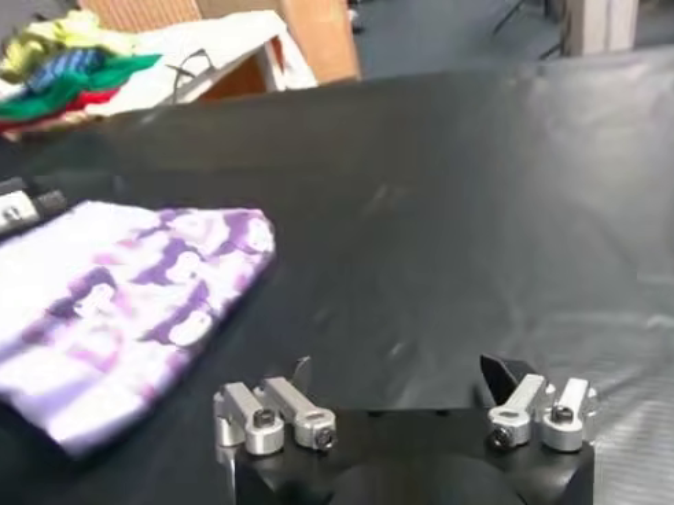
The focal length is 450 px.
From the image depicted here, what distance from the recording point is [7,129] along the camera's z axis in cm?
63.8

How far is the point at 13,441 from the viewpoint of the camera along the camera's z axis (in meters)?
0.24

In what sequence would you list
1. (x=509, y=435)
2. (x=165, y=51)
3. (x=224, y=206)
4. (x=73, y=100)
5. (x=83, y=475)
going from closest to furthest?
(x=509, y=435)
(x=83, y=475)
(x=224, y=206)
(x=73, y=100)
(x=165, y=51)

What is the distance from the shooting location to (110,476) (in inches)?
8.54

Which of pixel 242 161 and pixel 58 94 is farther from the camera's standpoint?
pixel 58 94

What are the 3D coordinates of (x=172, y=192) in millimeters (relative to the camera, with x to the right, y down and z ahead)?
(-156, -57, 448)

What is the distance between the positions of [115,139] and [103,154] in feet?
0.15

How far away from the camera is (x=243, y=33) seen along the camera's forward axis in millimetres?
1247

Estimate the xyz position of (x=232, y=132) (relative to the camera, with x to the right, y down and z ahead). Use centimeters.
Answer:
(-12.4, -14.4, 55.8)

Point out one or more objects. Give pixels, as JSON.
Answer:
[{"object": "T-shirt", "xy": [99, 309]}]

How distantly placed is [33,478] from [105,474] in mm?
33

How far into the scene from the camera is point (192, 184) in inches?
18.00

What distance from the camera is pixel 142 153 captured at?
53.5 cm

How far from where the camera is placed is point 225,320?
28.9 centimetres

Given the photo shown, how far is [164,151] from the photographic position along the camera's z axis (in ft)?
1.75

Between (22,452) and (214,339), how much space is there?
10.3 centimetres

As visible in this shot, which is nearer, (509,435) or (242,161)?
(509,435)

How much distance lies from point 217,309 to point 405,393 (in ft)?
0.39
